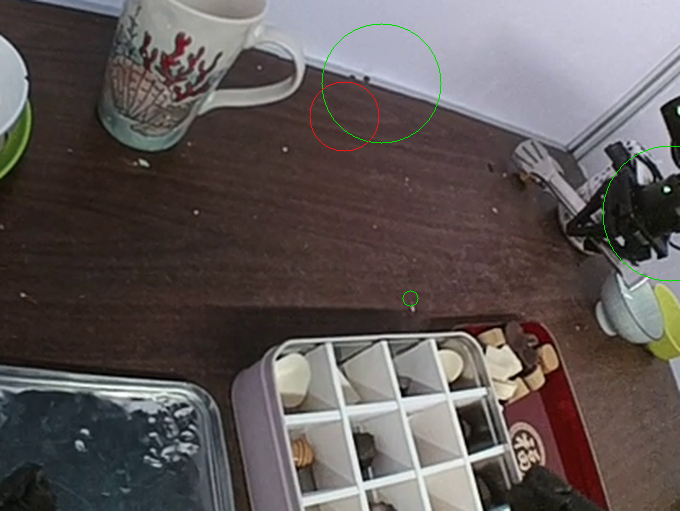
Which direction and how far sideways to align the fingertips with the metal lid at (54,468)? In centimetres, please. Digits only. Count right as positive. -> -12.3
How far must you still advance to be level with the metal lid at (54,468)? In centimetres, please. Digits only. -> 11.6
